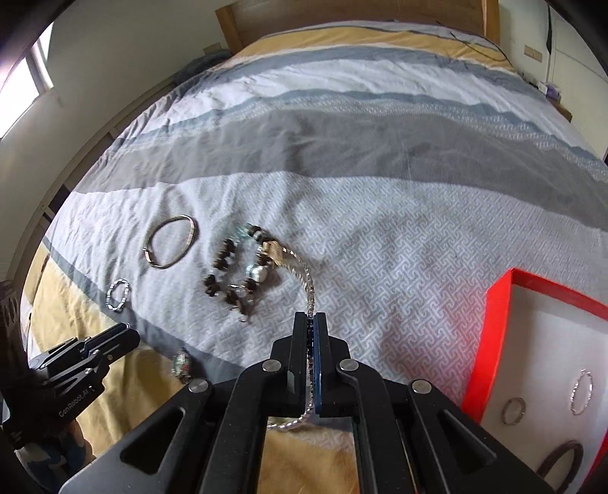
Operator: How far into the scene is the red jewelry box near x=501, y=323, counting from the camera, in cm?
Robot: 9.2
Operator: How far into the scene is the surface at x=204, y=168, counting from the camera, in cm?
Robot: 27.5
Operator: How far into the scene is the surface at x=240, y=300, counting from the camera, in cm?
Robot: 16.8
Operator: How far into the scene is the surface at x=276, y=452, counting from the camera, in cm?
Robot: 10.9
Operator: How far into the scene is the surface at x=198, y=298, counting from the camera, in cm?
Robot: 17.4
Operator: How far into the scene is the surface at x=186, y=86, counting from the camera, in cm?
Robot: 77.4
